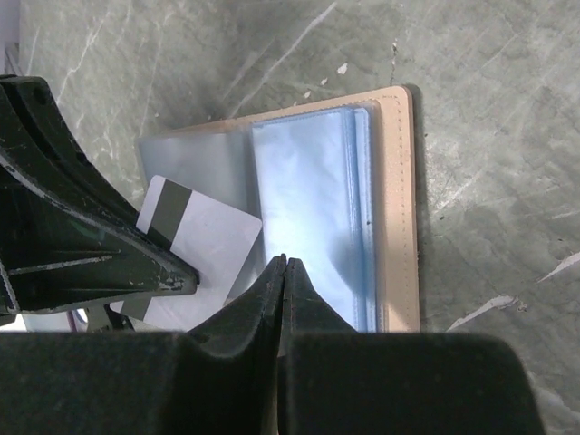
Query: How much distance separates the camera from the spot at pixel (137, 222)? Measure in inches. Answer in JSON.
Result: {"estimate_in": 7.4}
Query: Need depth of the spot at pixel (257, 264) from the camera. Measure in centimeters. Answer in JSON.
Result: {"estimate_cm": 19.8}
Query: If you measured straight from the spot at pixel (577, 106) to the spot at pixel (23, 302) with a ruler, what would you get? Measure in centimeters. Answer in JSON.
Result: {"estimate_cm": 22.2}
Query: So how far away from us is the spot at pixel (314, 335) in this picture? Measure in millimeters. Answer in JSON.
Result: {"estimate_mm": 33}
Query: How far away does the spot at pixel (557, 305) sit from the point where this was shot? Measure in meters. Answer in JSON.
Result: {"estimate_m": 0.114}
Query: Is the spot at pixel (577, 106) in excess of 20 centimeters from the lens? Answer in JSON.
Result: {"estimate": false}
